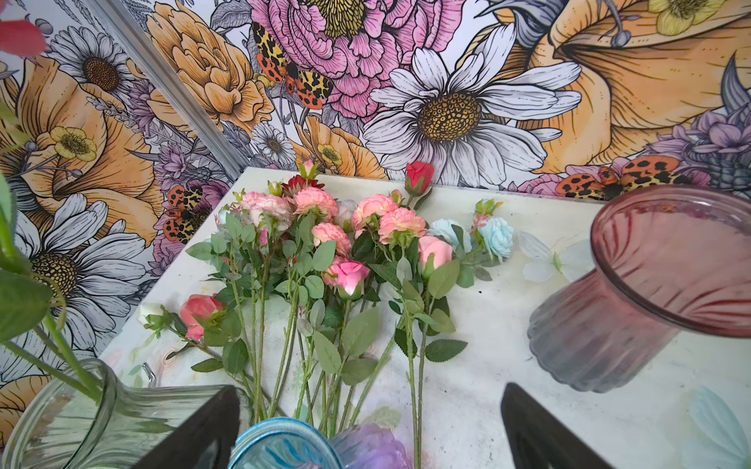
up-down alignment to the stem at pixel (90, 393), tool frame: down: 124 mm
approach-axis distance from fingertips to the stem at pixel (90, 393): 88 mm
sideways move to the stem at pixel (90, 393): left: 248 mm
